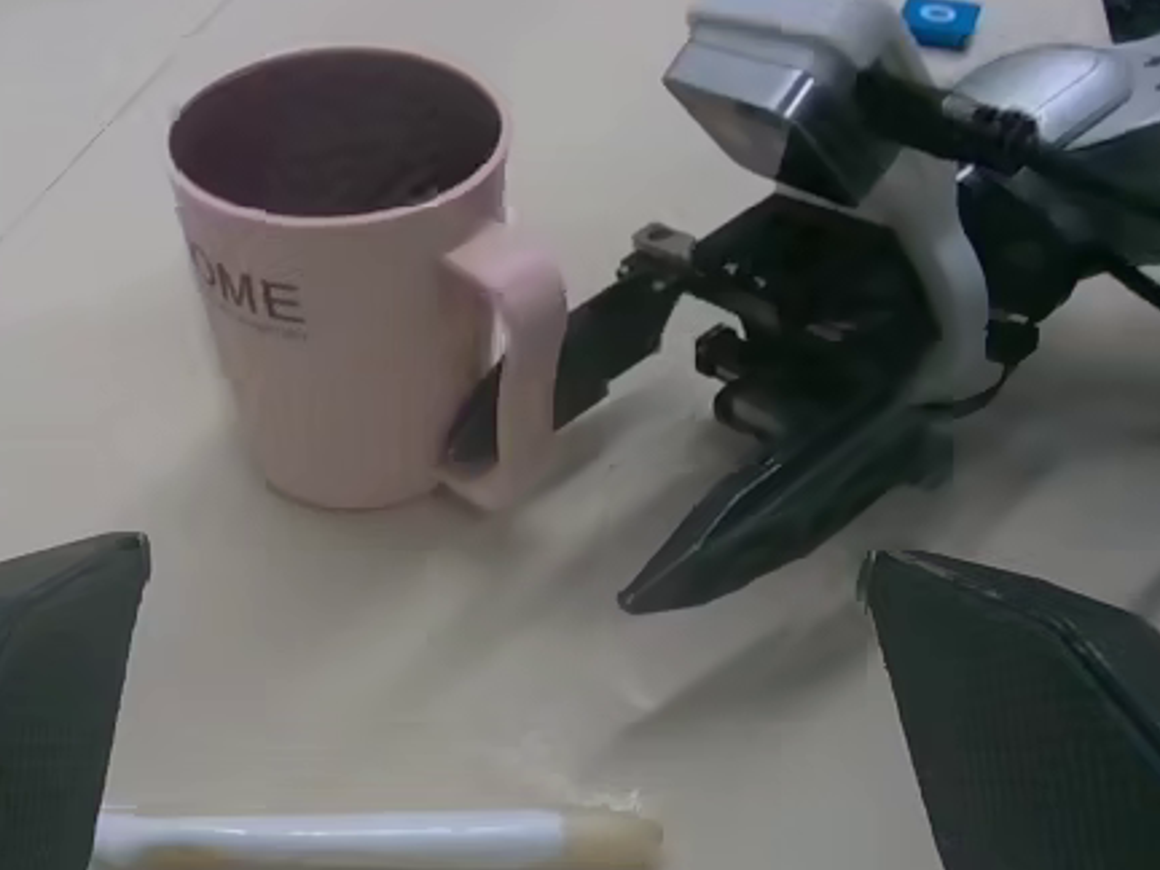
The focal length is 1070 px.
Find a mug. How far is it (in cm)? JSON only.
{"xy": [345, 267], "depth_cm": 23.1}
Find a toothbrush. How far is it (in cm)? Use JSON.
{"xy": [371, 836], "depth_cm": 23.2}
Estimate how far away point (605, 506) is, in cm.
29.3
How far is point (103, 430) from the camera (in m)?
0.324
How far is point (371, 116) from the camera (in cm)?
26.9
